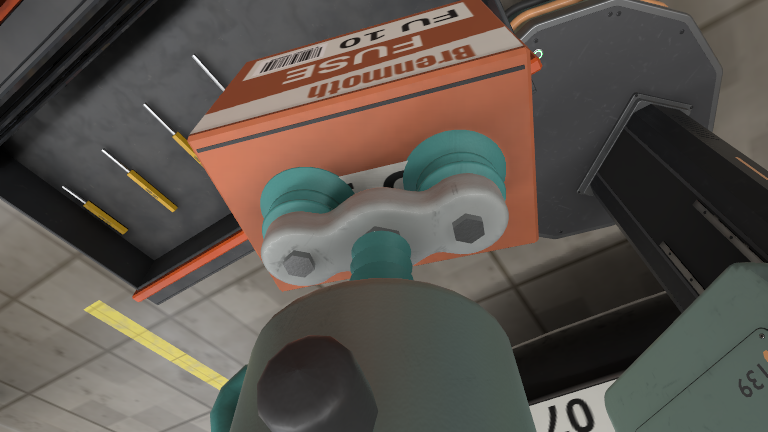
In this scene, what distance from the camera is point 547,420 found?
0.926m

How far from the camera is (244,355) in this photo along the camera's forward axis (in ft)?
5.877

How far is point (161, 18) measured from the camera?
495mm

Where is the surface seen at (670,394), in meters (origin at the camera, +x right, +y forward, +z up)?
(0.304, 0.438, -0.190)

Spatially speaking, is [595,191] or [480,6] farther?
[595,191]

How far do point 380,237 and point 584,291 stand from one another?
1678 millimetres

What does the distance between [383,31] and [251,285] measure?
58.80 inches

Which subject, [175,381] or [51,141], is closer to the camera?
[51,141]

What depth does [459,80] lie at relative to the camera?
0.365 feet

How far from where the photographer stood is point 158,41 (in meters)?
0.511

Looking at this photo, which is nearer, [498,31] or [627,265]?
[498,31]

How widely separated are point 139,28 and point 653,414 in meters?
0.745

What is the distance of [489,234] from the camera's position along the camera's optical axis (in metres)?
0.113

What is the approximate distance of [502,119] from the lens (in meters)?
0.118

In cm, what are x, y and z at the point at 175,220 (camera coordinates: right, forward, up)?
(-34.4, 68.1, -0.7)

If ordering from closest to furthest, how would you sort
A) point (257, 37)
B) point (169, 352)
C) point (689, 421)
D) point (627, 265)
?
point (689, 421) → point (257, 37) → point (627, 265) → point (169, 352)

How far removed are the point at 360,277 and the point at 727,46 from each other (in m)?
1.345

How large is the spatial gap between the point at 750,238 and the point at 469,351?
2.339ft

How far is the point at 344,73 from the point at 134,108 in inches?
21.83

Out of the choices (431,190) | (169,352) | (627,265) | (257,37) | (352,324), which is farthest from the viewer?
(169,352)

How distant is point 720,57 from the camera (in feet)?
3.436

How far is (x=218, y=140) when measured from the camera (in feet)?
0.398

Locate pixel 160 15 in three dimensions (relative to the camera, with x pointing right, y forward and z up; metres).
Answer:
(-0.267, 0.493, 0.240)
